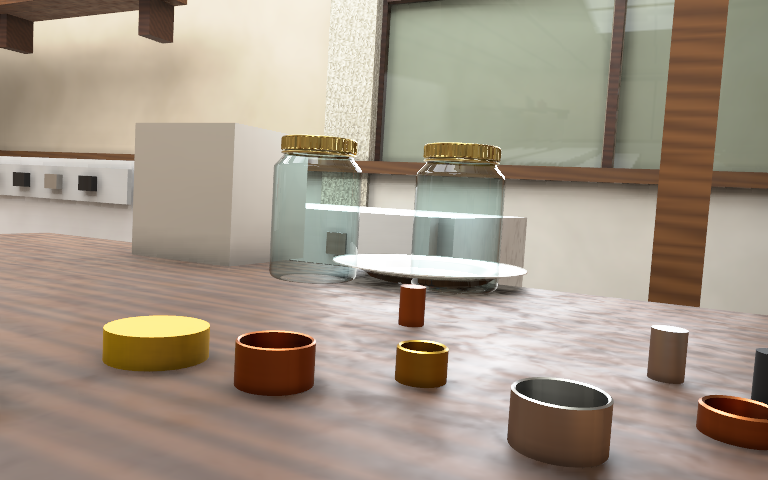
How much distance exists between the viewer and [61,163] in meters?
1.471

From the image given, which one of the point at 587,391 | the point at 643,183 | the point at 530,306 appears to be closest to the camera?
the point at 587,391

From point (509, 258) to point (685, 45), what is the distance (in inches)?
29.63

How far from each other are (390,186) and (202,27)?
120.3cm

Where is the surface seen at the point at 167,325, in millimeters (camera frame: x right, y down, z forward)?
(-122, 48, 338)

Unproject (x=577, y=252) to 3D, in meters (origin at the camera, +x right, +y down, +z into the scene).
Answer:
(0.636, 0.041, 1.968)

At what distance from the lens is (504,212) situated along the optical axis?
2066 mm

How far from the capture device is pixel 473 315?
20.48 inches

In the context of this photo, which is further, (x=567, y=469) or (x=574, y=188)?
(x=574, y=188)

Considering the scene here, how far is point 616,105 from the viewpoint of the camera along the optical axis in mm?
1919

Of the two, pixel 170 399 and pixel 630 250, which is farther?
pixel 630 250

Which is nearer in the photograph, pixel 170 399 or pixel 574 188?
pixel 170 399

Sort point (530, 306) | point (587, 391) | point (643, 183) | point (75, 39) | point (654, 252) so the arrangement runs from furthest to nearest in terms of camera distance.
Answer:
point (75, 39), point (643, 183), point (654, 252), point (530, 306), point (587, 391)

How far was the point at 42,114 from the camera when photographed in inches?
124.22

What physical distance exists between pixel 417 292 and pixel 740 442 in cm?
24.2

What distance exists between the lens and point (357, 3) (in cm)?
225.5

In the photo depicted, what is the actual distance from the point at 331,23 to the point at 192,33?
2.555 ft

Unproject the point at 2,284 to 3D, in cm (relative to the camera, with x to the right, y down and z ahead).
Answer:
(-34.2, 4.0, 53.7)

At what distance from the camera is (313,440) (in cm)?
23.5

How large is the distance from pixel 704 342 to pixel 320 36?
87.13 inches

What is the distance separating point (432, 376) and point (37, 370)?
200 mm

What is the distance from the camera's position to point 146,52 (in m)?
2.826

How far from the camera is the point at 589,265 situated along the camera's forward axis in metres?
1.953
